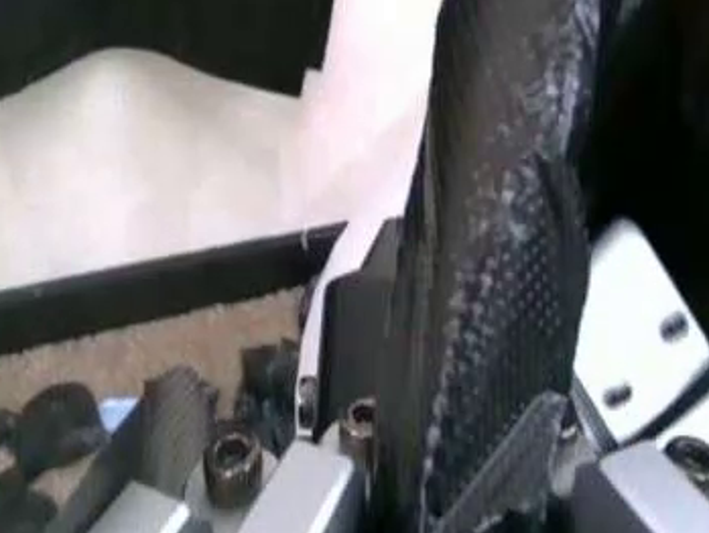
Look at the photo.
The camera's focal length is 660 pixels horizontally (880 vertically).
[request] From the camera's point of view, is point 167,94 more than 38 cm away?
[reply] Yes
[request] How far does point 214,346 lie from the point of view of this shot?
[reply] Looks like 61.2 cm.
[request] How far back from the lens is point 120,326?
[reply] I'd say 59.6 cm.
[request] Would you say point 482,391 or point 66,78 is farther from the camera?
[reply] I'd go with point 66,78.
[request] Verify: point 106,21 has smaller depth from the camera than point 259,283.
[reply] Yes
